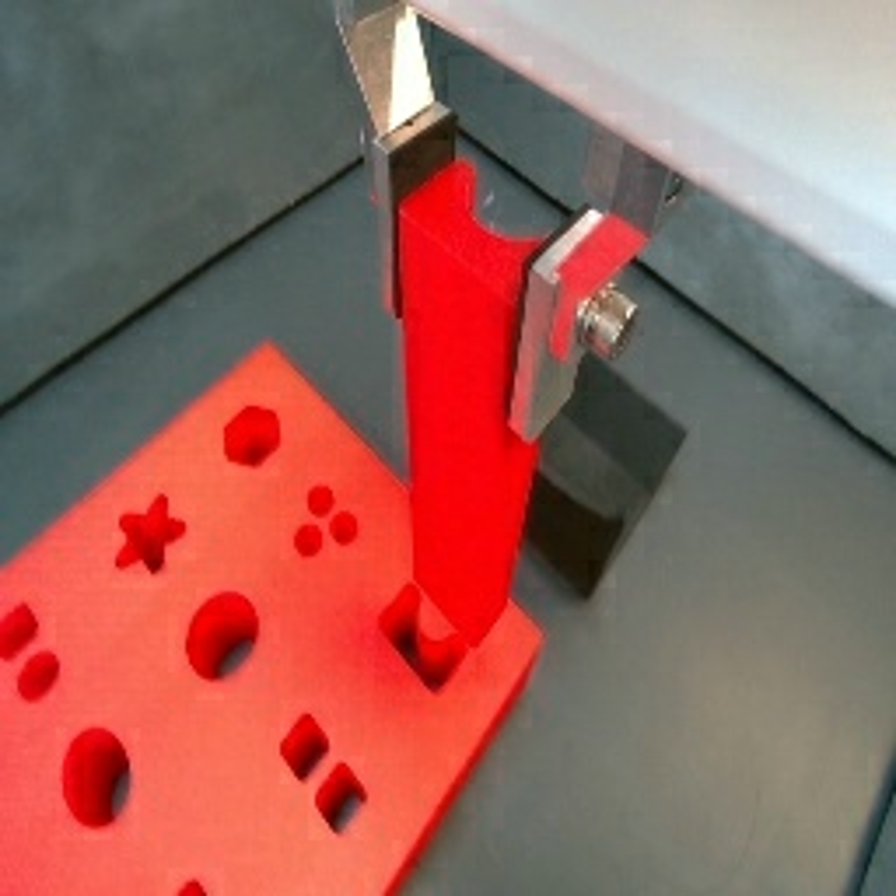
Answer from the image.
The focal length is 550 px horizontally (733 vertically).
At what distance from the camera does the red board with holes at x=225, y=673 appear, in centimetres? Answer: 30.3 centimetres
